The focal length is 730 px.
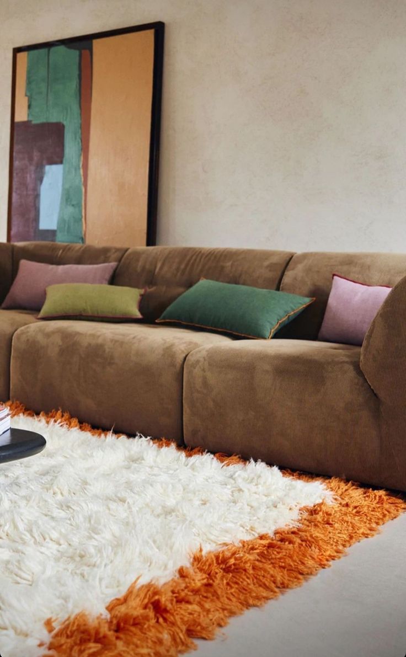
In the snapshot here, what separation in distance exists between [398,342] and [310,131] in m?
2.07

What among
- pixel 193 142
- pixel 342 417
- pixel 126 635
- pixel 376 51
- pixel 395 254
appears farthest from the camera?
pixel 193 142

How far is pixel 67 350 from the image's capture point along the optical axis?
3062mm

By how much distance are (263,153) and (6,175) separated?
2.06 meters

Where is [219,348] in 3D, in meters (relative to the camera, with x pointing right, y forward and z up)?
(0.06, 2.66, -0.07)

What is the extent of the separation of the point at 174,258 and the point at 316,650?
266cm

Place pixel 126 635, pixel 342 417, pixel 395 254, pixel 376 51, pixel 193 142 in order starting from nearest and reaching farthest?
pixel 126 635, pixel 342 417, pixel 395 254, pixel 376 51, pixel 193 142

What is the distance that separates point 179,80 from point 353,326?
227 cm

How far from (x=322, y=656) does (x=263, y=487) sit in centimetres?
87

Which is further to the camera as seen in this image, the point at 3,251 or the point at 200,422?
the point at 3,251

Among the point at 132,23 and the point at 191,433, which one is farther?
the point at 132,23

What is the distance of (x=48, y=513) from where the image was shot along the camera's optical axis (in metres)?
1.91

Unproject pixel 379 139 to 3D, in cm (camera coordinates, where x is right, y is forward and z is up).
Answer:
(90, 372, 96)

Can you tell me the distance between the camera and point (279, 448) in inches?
96.3

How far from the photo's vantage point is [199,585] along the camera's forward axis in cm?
153

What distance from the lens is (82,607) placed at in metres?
1.40

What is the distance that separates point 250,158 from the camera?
13.6ft

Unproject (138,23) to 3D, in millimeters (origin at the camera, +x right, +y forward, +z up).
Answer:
(-402, 4566, 1904)

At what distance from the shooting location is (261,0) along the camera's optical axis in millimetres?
4094

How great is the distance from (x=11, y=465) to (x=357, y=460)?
43.5 inches

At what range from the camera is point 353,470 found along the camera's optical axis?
2318 mm

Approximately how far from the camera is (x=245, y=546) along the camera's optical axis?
1.76 m

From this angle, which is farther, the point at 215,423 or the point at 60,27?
the point at 60,27
